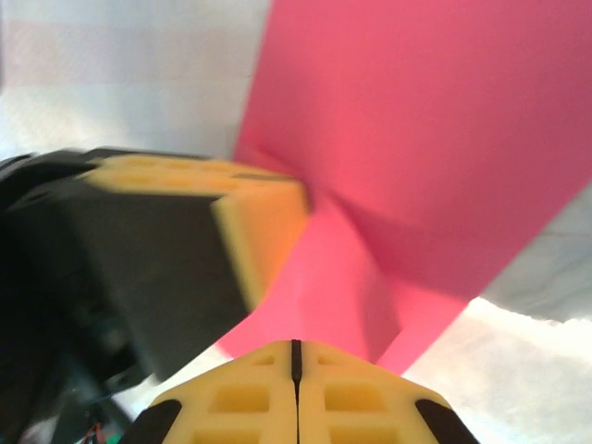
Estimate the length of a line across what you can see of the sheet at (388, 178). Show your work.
True span ~ 9.2 cm
Edge pixels: (263, 168), (577, 194)
Apparent span = sqrt((577 - 263)**2 + (194 - 168)**2) = 315 px
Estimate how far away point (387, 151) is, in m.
0.103
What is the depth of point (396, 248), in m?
0.110
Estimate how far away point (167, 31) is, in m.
0.144
